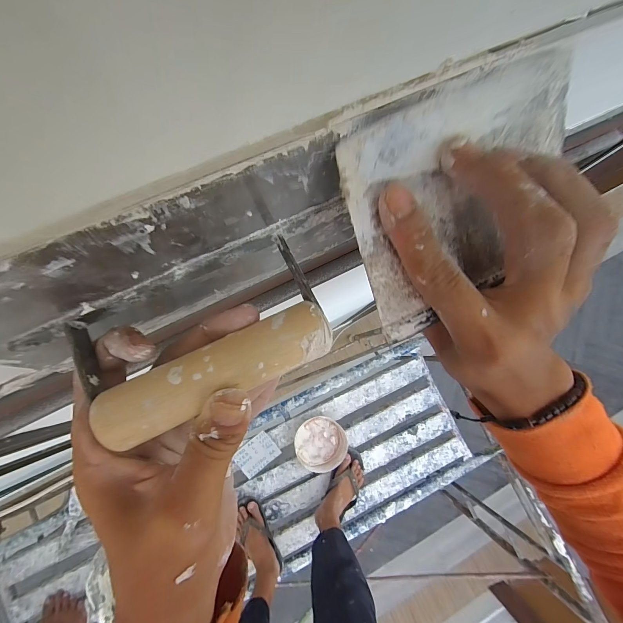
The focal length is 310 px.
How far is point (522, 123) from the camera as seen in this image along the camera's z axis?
0.134 metres

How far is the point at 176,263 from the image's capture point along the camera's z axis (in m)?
0.141

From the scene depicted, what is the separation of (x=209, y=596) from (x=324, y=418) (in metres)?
0.969

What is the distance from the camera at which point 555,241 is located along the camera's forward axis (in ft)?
0.361

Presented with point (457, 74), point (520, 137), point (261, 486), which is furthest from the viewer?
point (261, 486)

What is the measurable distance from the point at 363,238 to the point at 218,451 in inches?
4.41

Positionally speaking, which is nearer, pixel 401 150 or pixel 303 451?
pixel 401 150

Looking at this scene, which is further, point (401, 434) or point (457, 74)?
point (401, 434)

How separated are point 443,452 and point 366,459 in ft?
0.928

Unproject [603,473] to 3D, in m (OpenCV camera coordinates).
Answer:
(0.188, 0.104, 0.196)

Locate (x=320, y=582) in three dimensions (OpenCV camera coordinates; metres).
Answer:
(0.020, 0.623, 0.701)

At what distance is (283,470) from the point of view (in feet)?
3.402

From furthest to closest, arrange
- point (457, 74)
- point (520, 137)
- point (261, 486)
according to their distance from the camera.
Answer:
point (261, 486)
point (520, 137)
point (457, 74)

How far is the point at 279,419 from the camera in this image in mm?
1063

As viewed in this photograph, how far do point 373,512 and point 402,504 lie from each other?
0.104 m

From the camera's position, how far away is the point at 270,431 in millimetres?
1051

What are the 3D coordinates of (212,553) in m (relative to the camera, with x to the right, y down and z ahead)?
(-0.041, 0.100, 0.126)

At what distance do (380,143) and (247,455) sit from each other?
1.083m

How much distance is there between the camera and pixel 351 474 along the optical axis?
102.3 cm

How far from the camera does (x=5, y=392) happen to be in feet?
0.590

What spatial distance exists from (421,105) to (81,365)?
6.98 inches

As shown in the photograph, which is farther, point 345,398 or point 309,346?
point 345,398

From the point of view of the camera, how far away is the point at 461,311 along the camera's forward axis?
0.138m
